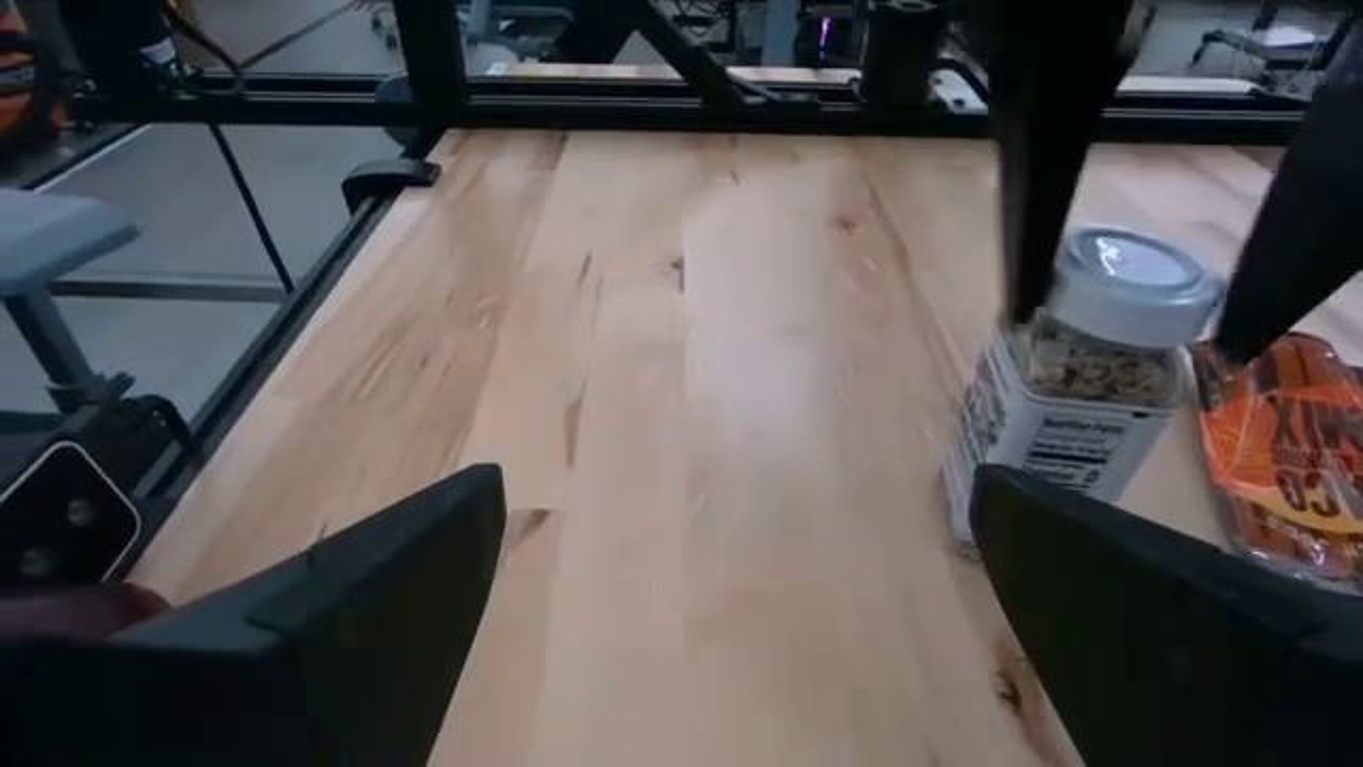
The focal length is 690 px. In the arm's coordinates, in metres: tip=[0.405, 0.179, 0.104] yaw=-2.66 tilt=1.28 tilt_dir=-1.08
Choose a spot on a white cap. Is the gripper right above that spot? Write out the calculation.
White cap: at (1138, 295)
Going straight down, the gripper lands: below the picture
Offset right in the picture ~ 0.102 m
Offset up in the picture ~ 0.073 m
Picture right, in the arm's axes = (cos(yaw), sin(yaw)) = (cos(-2.66), sin(-2.66)) = (-0.886, -0.463)
Picture up, in the arm's axes = (-sin(yaw), cos(yaw)) = (0.463, -0.886)
Move = offset right * picture right + offset up * picture up = 0.102 * (-0.886, -0.463) + 0.073 * (0.463, -0.886) = (-0.057, -0.112) m
New position = tip + move = (0.405, 0.179) + (-0.057, -0.112) = (0.348, 0.067) m
Distance to move = sqrt((-0.057)**2 + (-0.112)**2) = 0.126 m
Lined up (within 0.02 m)? 0.126 >= 0.02, so no
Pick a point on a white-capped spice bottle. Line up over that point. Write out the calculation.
White-capped spice bottle: at (1076, 390)
Going straight down, the gripper lands: below the picture
Offset right in the picture ~ 0.096 m
Offset up in the picture ~ 0.072 m
Picture right, in the arm's axes = (cos(yaw), sin(yaw)) = (cos(-2.66), sin(-2.66)) = (-0.886, -0.463)
Picture up, in the arm's axes = (-sin(yaw), cos(yaw)) = (0.463, -0.886)
Move = offset right * picture right + offset up * picture up = 0.096 * (-0.886, -0.463) + 0.072 * (0.463, -0.886) = (-0.052, -0.108) m
New position = tip + move = (0.405, 0.179) + (-0.052, -0.108) = (0.353, 0.071) m
Distance to move = sqrt((-0.052)**2 + (-0.108)**2) = 0.120 m
Lined up already (within 0.02 m)? 0.120 >= 0.02, so no
